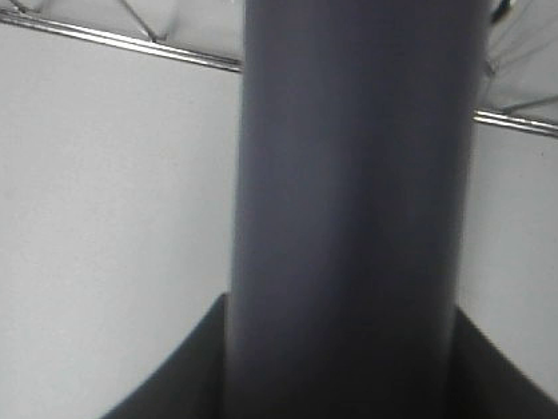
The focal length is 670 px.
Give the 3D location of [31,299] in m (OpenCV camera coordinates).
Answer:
(-0.074, 0.027, 0.212)

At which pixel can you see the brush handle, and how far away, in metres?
(357,175), 0.081 metres

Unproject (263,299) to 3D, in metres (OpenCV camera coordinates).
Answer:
(-0.002, 0.012, 0.088)

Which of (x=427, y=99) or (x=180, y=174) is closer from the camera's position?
(x=427, y=99)

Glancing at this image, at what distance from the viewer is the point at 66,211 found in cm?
20.9

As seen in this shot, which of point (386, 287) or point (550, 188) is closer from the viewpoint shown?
point (386, 287)

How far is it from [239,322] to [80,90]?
13.5cm

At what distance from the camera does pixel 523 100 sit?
20.5cm

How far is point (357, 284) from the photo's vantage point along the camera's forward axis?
84 mm

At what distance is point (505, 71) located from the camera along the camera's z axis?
0.20 metres

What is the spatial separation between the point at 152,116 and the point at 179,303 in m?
0.06

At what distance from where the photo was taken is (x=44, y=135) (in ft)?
0.68

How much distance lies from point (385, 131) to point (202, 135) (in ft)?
0.43

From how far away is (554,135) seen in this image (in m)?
0.21

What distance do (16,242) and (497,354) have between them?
160mm

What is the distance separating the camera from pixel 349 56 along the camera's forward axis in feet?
0.26

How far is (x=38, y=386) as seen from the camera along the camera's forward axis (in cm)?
21.6
